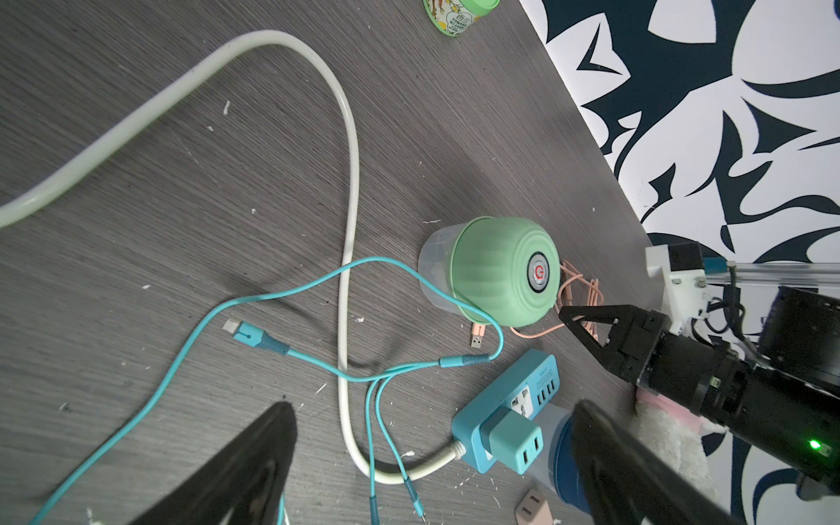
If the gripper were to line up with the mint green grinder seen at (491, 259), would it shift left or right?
That's right.
